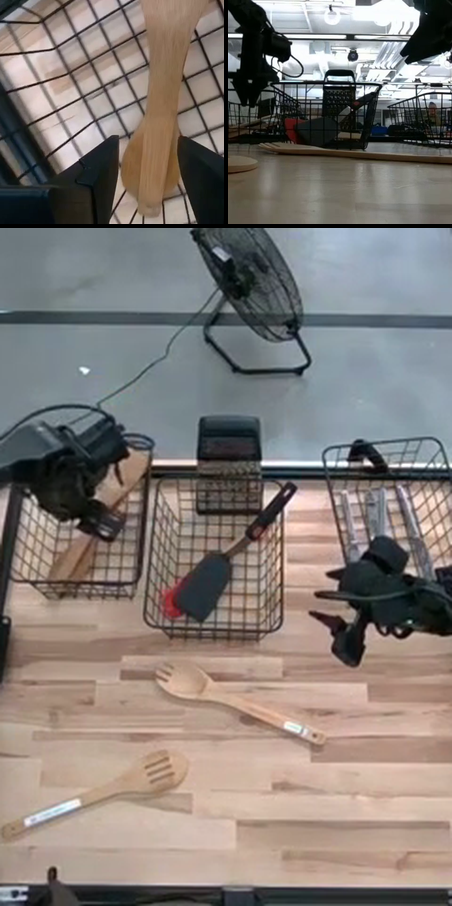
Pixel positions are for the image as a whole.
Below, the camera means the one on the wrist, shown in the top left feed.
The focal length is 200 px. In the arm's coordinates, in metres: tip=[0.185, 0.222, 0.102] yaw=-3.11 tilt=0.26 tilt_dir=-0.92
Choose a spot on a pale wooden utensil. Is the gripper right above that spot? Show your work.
Pale wooden utensil: pixel (164, 74)
Where the gripper would land: (152, 130)
Error right in the image ≈ 0.007 m
Error up in the image ≈ 0.041 m
Image right, in the arm's axes = (cos(yaw), sin(yaw)) = (cos(-3.11), sin(-3.11)) = (-1.000, -0.032)
Image up, in the arm's axes = (-sin(yaw), cos(yaw)) = (0.032, -1.000)
Move = error right · image right + error up · image up = 0.007 · (-1.000, -0.032) + 0.041 · (0.032, -1.000) = (-0.006, -0.041) m
Target = tip + move = (0.185, 0.222) + (-0.006, -0.041) = (0.179, 0.181) m
Length of the move = √((-0.006)² + (-0.041)²) = 0.041 m
Lined up (within 0.02 m)? 0.041 ≥ 0.02, so no
